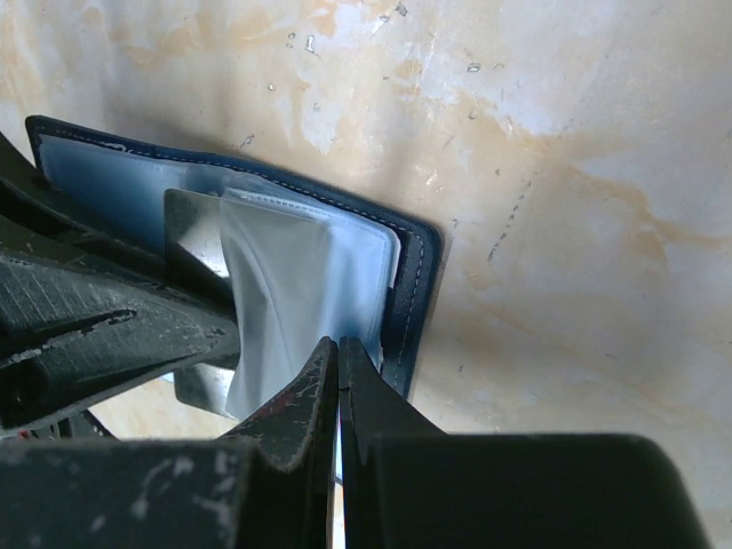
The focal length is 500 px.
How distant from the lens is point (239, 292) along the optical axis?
0.506ft

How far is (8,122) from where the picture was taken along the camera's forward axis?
9.88 inches

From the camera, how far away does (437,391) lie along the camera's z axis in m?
0.14

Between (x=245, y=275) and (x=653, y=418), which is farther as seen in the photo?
(x=245, y=275)

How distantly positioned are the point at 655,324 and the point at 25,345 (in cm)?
16.9

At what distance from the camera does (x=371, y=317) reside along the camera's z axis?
0.14 meters

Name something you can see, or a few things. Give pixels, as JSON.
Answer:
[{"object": "clear pocket", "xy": [296, 286]}]

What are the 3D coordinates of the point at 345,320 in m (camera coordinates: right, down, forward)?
(-0.006, 0.013, 0.143)

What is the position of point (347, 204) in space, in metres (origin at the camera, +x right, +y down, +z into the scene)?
(-0.005, -0.020, 0.138)

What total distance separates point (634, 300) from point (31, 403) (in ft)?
0.58

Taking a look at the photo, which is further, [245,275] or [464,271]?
[245,275]

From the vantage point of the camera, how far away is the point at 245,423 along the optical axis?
84mm

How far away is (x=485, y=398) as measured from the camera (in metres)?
0.14

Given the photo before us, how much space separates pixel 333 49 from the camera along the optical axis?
12.7 cm

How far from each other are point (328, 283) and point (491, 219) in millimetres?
49

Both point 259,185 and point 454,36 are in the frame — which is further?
point 259,185

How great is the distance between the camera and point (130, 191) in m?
0.16
